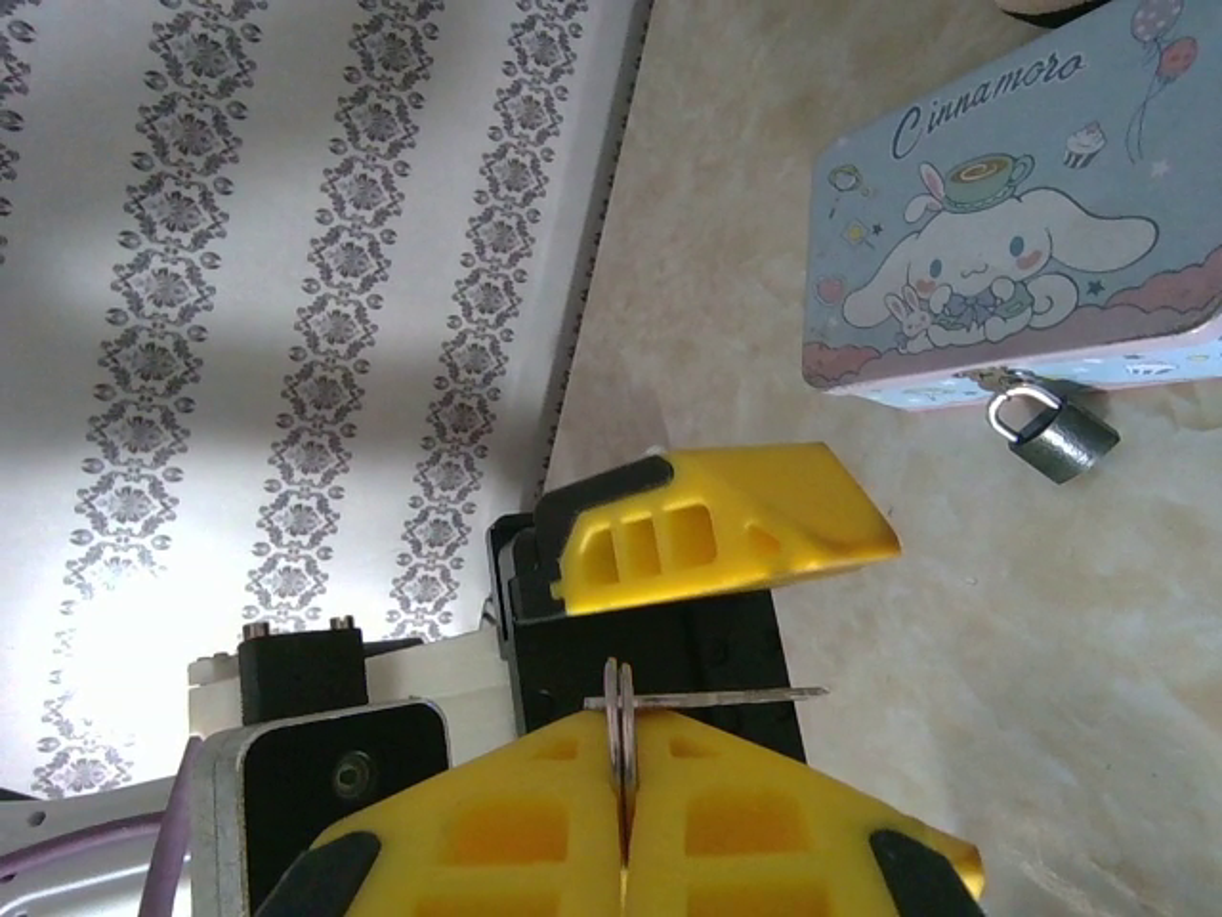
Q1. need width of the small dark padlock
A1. 30 mm

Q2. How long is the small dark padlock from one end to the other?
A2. 50 mm

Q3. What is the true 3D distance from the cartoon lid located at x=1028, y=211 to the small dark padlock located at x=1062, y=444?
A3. 99 mm

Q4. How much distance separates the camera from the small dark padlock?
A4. 314 mm

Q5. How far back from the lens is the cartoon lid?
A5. 285 mm

